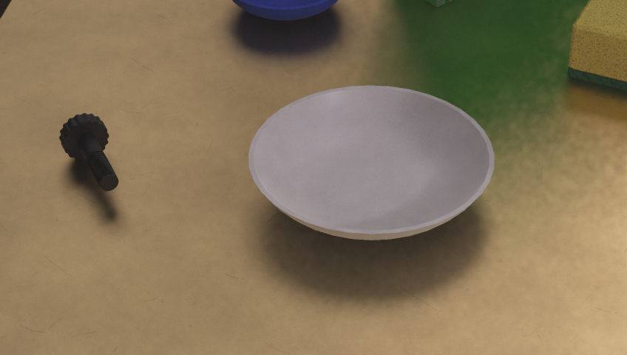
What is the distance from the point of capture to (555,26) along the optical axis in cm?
101.8

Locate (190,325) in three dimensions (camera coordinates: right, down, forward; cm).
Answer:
(-6.6, 7.9, 78.8)

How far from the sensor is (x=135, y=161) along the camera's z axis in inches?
35.56

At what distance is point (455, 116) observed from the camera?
2.923 feet

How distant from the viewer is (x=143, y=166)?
0.90 metres

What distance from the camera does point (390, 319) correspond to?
78.9 centimetres

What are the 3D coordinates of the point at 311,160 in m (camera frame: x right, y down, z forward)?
(-0.001, -0.010, 0.891)

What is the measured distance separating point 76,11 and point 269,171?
10.01 inches

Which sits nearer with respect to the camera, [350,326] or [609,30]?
[350,326]

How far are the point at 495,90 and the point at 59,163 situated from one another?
28.3 centimetres

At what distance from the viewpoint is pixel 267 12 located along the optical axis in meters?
1.00

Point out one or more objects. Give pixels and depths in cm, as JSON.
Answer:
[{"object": "bolt", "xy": [89, 147], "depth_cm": 88.2}]

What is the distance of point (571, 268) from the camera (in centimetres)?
82.0

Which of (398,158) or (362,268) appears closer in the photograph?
(362,268)

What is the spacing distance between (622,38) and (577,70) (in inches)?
1.66

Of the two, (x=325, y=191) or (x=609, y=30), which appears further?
(x=609, y=30)

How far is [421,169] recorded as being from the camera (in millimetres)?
886

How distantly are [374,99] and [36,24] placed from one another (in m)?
0.27
